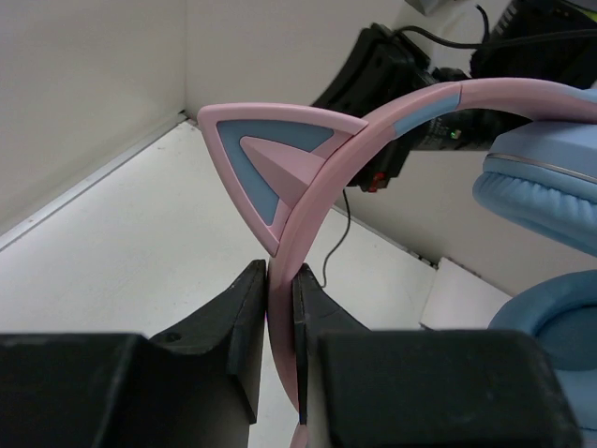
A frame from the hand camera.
Distance (the blue ear cushions at (542,196), the spot at (246,256)): 61.8 centimetres
camera-nearest of the spot at (331,26) and the blue ear cushions at (542,196): the blue ear cushions at (542,196)
depth to the headphones at (321,191): 12.7 centimetres
depth at the spot at (18,101): 54.6 centimetres
